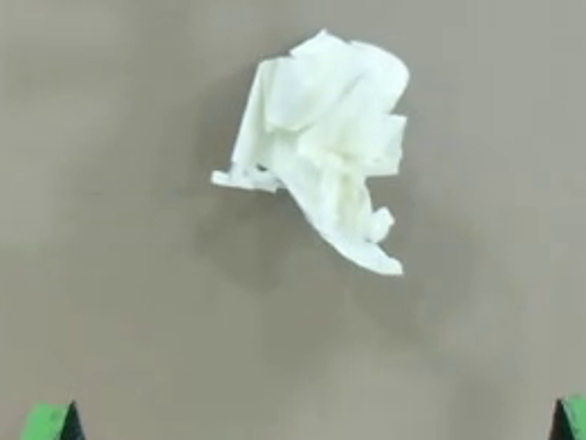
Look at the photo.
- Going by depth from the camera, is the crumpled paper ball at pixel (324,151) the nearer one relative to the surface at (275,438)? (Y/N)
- Y.
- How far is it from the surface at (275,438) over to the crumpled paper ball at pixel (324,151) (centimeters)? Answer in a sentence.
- The actual distance between the surface at (275,438) and the crumpled paper ball at pixel (324,151) is close to 10.0 cm.
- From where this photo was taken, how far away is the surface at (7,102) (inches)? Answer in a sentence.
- From the viewpoint of this photo, the surface at (7,102) is 9.5 in away.
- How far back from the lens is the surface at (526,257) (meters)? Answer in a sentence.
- The estimated depth of the surface at (526,257) from the camera is 0.266 m.
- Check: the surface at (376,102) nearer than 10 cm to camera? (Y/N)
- N.
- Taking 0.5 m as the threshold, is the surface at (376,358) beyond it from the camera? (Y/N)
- N.
